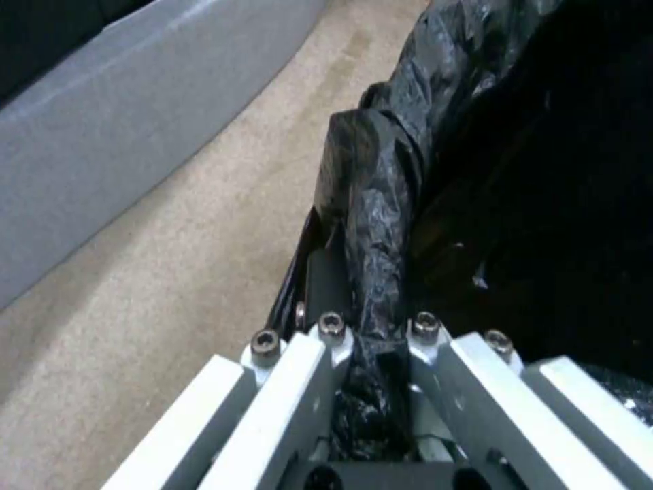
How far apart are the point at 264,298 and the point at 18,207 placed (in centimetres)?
30.3

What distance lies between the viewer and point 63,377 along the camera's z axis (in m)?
0.407

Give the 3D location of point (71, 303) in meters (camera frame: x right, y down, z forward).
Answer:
(-0.346, 0.059, 0.447)

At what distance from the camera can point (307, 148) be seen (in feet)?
1.995

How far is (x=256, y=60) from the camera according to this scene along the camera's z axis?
606mm

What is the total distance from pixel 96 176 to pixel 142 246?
9.4 centimetres

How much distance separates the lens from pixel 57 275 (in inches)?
18.17

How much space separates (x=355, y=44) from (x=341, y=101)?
158 millimetres

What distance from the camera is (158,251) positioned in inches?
19.41

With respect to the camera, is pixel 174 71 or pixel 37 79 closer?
pixel 37 79

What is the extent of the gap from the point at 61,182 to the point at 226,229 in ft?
0.691

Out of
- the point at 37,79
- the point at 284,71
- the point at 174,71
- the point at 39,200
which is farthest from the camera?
the point at 284,71

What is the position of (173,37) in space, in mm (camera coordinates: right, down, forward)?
(-208, -213, 448)

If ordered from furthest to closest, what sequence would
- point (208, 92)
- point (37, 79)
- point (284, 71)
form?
point (284, 71)
point (208, 92)
point (37, 79)

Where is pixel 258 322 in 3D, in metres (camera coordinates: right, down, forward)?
(-0.093, 0.080, 0.458)

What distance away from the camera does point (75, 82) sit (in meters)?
0.378

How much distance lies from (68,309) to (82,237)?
8.1 centimetres

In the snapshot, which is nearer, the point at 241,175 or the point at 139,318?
the point at 139,318

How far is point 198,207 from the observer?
0.533 meters

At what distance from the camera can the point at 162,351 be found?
1.414 ft

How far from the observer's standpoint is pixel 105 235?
1.626 ft

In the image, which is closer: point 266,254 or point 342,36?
point 266,254

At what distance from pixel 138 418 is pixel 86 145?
0.264 meters
